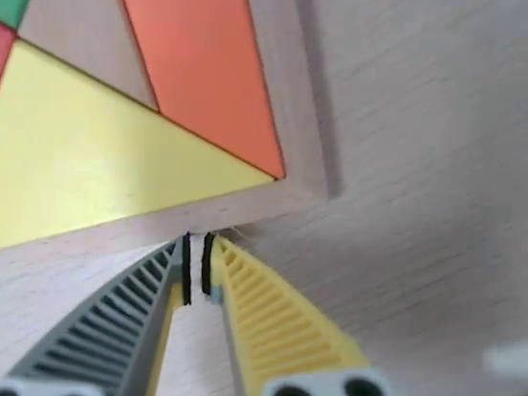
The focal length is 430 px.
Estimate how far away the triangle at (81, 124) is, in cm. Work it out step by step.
Actual size ≈ 4.2 cm
Edge pixels: (67, 65), (105, 221)
Size in pixels = √((105 - 67)² + (221 - 65)²) = 161 px
Distance = focal length × actual size / size in pixels = 430 × 4.2 / 161 = 11.2 cm
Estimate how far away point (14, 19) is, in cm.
9.8
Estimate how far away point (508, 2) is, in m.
0.10
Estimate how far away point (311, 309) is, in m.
0.10
